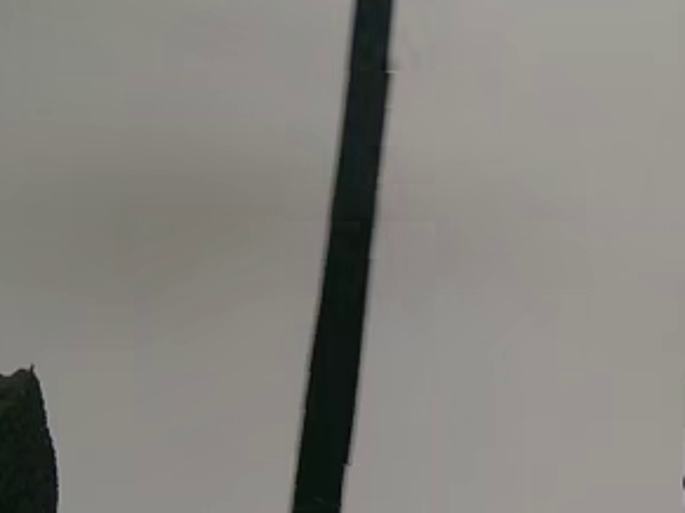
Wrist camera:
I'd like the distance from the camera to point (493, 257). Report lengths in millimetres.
383 millimetres
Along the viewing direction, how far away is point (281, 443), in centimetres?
33.8 centimetres
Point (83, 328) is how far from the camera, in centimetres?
34.6 centimetres
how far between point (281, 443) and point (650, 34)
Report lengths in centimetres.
26.9 centimetres
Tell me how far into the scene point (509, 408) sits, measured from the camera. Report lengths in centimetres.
35.7 centimetres
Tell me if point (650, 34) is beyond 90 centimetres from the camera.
No
